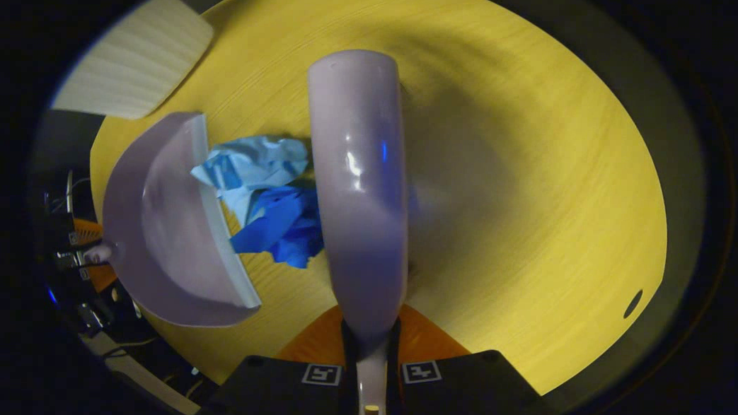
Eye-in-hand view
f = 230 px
the broom located at [357, 188] distance to camera (cm) = 8.7
point [210, 205] depth from viewpoint (cm) = 17.5
3D dist the broom located at [357, 188] to point [238, 83] (cm) = 17.9
farther item, point [303, 338] vs point [490, 163] = point [490, 163]
point [405, 369] z distance from camera (cm) = 6.1
